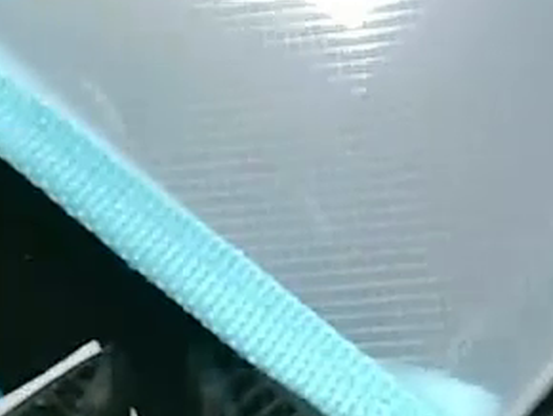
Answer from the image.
<question>Give me the range from the camera to point (149, 371). In cm, please.</question>
<answer>~14.3 cm.</answer>
<question>Give me the range from the camera to point (523, 203). In cm, please.</question>
<answer>~14.9 cm.</answer>
<question>Give me the range from the camera to point (414, 134). In cm, please.</question>
<answer>~14.9 cm.</answer>
<question>Give me the range from the camera to point (492, 250). In cm, please.</question>
<answer>~14.8 cm.</answer>
<question>Give me the range from the camera to point (534, 317). In cm, please.</question>
<answer>~14.7 cm.</answer>
<question>Give me the range from the camera to point (27, 308). In cm, please.</question>
<answer>~14.4 cm.</answer>
<question>Calculate the distance from point (149, 371) to point (523, 203). In cm, please.</question>
<answer>~6.9 cm.</answer>
<question>So how far away from us is point (542, 197) in this picture (cm)?</question>
<answer>~14.9 cm.</answer>
